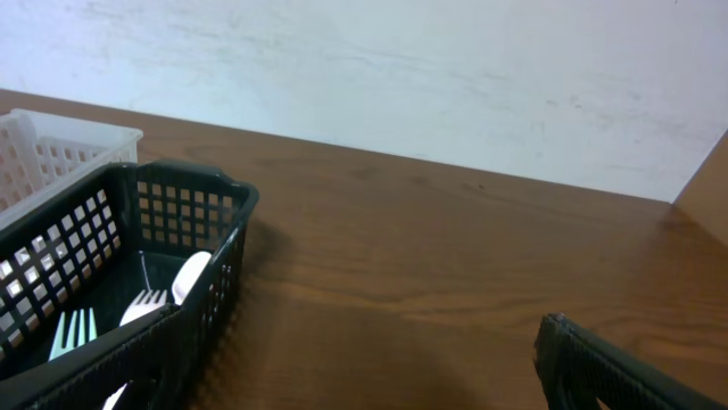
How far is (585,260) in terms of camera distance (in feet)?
1.466

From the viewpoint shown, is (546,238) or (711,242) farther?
(711,242)

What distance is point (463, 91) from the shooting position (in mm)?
562

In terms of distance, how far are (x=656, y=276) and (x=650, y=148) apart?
10.25 inches

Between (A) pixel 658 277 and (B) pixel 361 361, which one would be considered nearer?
(B) pixel 361 361

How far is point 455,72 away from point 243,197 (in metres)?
0.390

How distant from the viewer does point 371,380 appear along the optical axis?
0.267 m

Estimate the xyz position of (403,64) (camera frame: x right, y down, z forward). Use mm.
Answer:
(63, -205, 544)

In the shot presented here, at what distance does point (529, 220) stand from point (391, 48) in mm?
312

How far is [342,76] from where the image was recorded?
55.7cm

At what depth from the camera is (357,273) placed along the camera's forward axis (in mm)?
360

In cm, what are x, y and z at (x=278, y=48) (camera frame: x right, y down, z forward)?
(-12.1, -22.6, 53.8)

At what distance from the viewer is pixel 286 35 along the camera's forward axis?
528 millimetres

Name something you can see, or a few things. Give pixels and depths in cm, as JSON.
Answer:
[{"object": "pale wall", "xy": [398, 68], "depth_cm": 54.8}, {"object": "black basket", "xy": [172, 222], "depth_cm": 31.9}]

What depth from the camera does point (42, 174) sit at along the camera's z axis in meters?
0.360

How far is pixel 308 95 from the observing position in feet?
1.877

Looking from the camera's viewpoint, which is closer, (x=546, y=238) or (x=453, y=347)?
(x=453, y=347)

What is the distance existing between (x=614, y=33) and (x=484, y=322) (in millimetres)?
460
